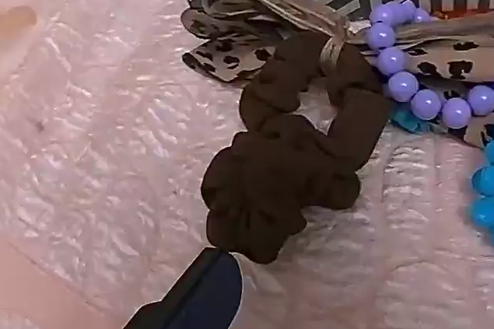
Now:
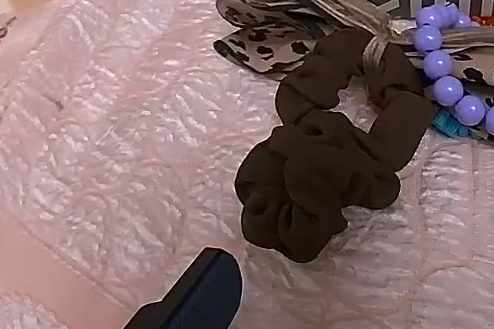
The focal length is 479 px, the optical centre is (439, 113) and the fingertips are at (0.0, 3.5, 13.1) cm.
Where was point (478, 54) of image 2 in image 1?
[433, 48]
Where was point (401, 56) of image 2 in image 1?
[357, 55]
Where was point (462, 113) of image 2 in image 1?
[418, 108]
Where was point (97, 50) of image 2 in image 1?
[74, 70]
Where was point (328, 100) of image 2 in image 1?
[289, 104]
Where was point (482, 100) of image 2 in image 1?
[439, 94]
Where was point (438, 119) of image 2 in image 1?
[398, 115]
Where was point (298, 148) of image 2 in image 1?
[257, 152]
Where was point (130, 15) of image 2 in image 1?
[104, 34]
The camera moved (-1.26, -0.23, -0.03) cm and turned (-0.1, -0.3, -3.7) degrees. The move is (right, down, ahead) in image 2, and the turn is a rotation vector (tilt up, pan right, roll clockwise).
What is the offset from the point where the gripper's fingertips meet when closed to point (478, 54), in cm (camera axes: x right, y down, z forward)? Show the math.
Match in image 1: (433, 48)
Lens distortion: small
Without the rotation = (433, 48) rotated by (0.1, 0.3, 3.7) degrees = (440, 47)
Disparity in x = 440 - 478 = -38 px
Pixels from centre = 440 - 439 = 1 px
Depth = (focal length * move right - pixels from centre * move ahead) / disparity = (479 * (-1.26) - 1 * (-0.03)) / (-38) = (-603.54 - (-0.03)) / (-38) = -603.51 / (-38) = 15.9 cm
Right of the camera = (x - centre x) * depth / focal length = (478 - 439) * 15.9 / 479 = 1.3 cm
Down from the camera = (y - centre y) * depth / focal length = (54 - 113) * 15.9 / 479 = -2.0 cm
From the fingertips = (right, down, depth) - fingertips = (1.3, -2.0, 15.9) - (0.0, 3.5, 13.1) = (1.3, -5.5, 2.8) cm
Between the fingers? no
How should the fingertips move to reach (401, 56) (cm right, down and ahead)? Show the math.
Match in image 1: (357, 55)
Lens distortion: small
Without the rotation = (357, 55) rotated by (0.1, 0.3, 3.7) degrees = (363, 49)
Disparity in x = 363 - 401 = -38 px
Pixels from centre = 363 - 439 = -76 px
Depth = (focal length * move right - pixels from centre * move ahead) / disparity = (479 * (-1.26) - (-76) * (-0.03)) / (-38) = (-603.54 - 2.28) / (-38) = -605.82 / (-38) = 15.9 cm
Right of the camera = (x - centre x) * depth / focal length = (401 - 439) * 15.9 / 479 = -1.3 cm
Down from the camera = (y - centre y) * depth / focal length = (56 - 113) * 15.9 / 479 = -1.9 cm
From the fingertips = (right, down, depth) - fingertips = (-1.3, -1.9, 15.9) - (0.0, 3.5, 13.1) = (-1.3, -5.4, 2.8) cm
Between the fingers? no
